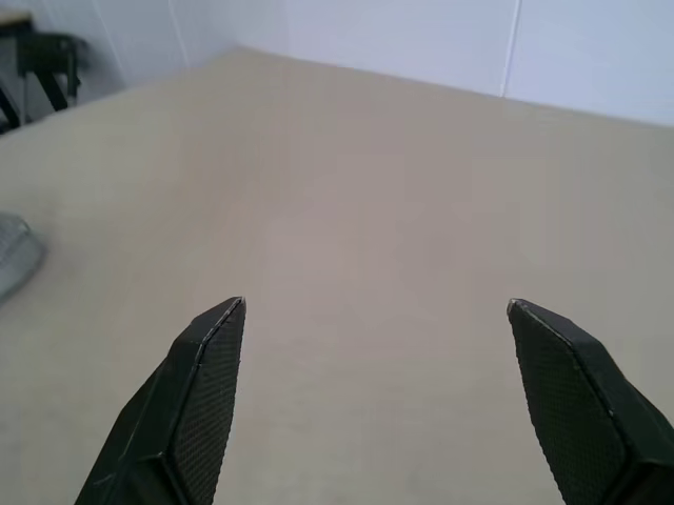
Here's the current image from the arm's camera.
Input: What depth would a depth sensor at the camera report for point (219, 390)?
Output: around 3.2 in
Input: Looking at this photo, what's the depth of point (175, 404)?
Output: around 2.6 in
Input: Tell me which of point (131, 436) and point (521, 63) sits nearer to the lens.
Output: point (131, 436)
Input: Determine the distance from point (152, 446) to point (219, 390).
Output: around 0.8 in
Input: If I'm looking through this camera, how far away is point (628, 448)?
Output: around 2.4 in
Input: Please report the distance between the lens and point (153, 397).
Output: around 2.7 in
Input: Let me know the depth of point (152, 446).
Output: around 2.4 in
Input: If I drew a straight line from point (153, 397) to point (175, 404), how long would it be?
Output: around 0.2 in
